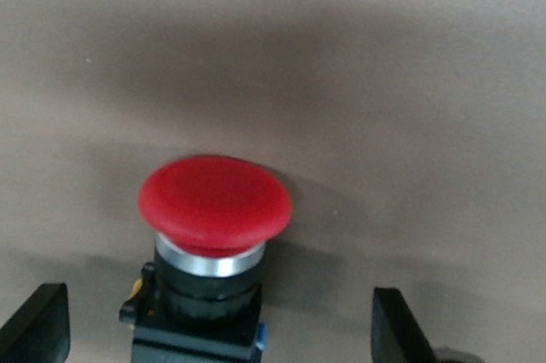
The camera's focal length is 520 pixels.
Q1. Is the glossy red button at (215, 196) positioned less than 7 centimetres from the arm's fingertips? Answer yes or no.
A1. yes

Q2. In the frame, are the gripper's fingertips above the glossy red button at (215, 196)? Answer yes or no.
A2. no

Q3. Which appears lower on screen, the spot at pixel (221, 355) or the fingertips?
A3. the spot at pixel (221, 355)

